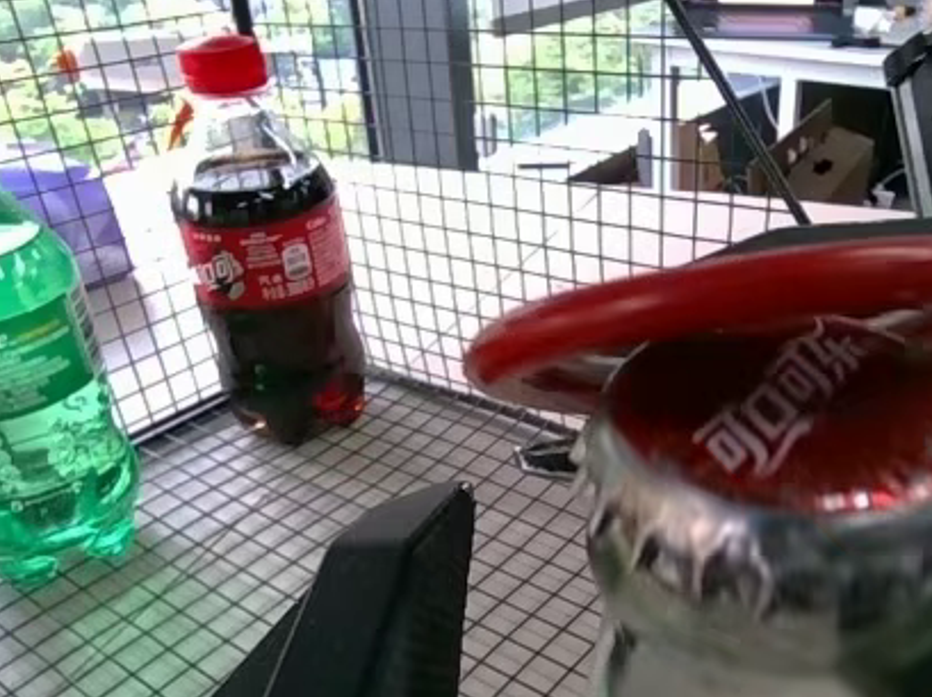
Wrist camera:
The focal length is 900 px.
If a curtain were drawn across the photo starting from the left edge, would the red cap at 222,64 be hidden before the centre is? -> Yes
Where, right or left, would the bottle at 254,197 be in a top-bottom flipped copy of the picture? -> Left
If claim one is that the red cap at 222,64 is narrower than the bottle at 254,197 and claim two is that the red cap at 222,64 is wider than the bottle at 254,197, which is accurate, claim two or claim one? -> Claim one
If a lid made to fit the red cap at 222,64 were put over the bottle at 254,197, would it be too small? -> Yes
